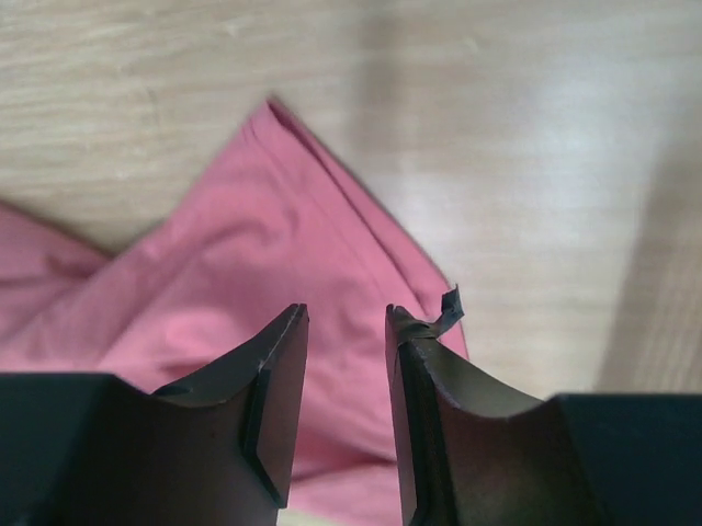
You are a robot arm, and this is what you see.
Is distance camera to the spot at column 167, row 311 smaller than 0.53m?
yes
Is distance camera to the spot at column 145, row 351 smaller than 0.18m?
no
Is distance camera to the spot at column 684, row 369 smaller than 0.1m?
no
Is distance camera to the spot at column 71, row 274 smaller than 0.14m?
no
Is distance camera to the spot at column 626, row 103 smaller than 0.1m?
no
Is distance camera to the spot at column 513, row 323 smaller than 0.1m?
no
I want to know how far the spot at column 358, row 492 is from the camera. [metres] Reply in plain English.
The spot at column 358, row 492 sits about 0.320m away.
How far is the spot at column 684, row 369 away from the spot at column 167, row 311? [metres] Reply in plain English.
About 0.291m apart.
